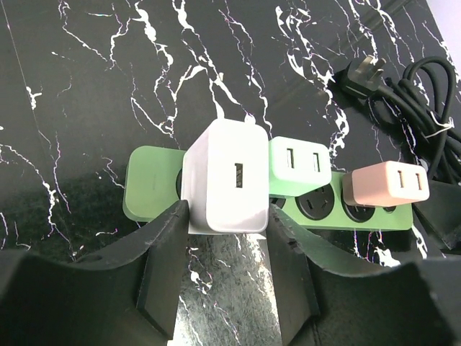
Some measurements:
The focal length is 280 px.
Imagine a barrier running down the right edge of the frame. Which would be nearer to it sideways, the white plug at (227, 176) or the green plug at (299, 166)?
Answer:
the green plug
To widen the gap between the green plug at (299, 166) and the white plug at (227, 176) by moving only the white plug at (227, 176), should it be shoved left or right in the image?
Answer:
left
